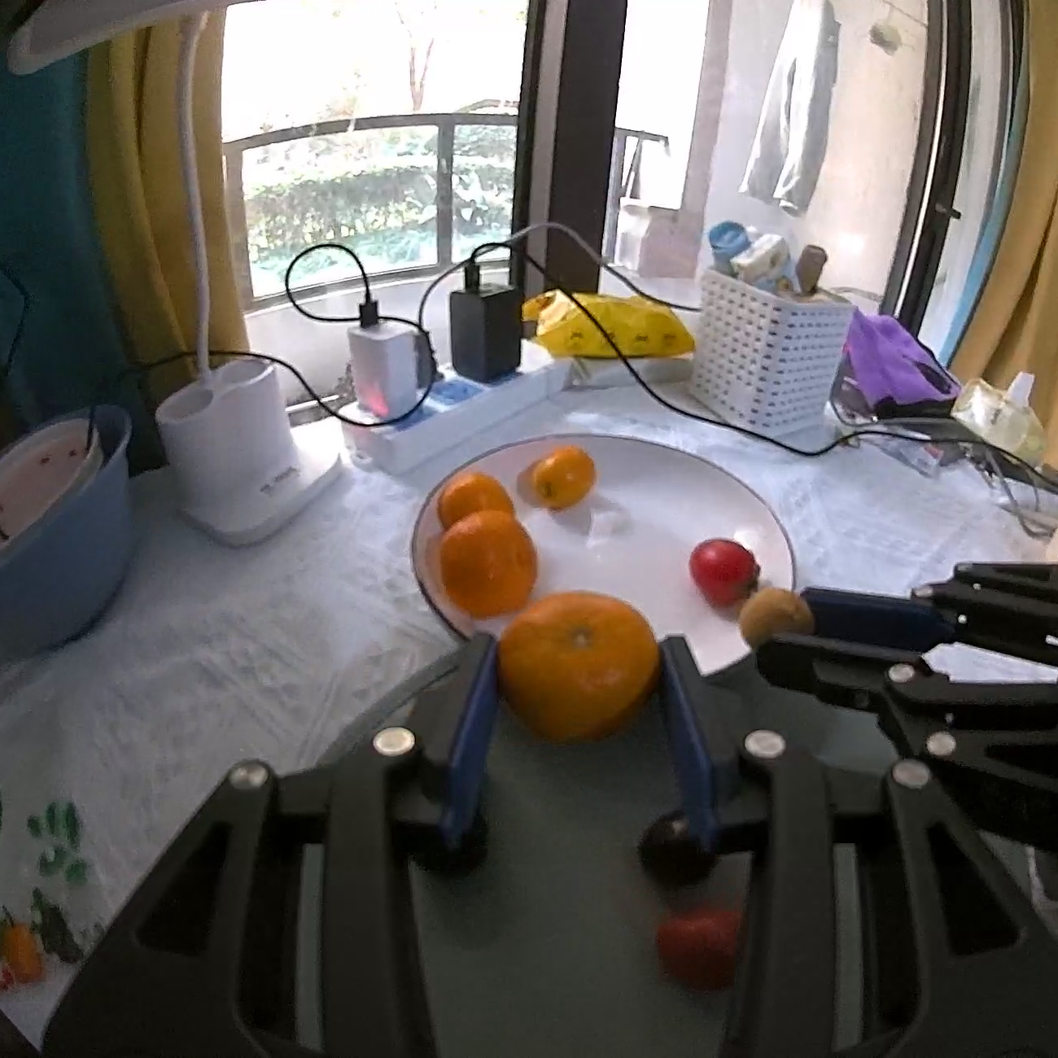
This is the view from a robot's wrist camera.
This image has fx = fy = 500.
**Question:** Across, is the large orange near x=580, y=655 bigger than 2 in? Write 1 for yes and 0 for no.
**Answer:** 0

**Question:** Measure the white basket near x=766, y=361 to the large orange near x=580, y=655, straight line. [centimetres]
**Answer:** around 29.9 cm

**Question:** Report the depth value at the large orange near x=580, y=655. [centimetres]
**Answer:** around 10.4 cm

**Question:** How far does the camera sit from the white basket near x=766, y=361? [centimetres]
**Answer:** around 32.6 cm

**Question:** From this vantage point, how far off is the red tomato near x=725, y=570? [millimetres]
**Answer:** around 214 mm

